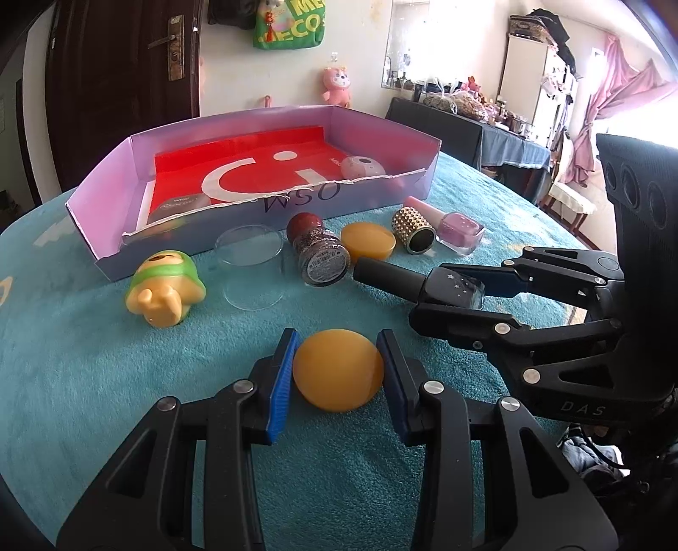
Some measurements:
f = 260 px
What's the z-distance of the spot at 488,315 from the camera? ~10.0 centimeters.
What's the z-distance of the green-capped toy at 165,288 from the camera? ~10.4 centimeters.
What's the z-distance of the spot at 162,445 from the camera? ~4.5 centimeters.
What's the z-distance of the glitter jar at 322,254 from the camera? ~14.2 centimeters.
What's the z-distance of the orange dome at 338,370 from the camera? ~9.6 centimeters.
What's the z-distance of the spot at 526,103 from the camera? ~139.8 centimeters.
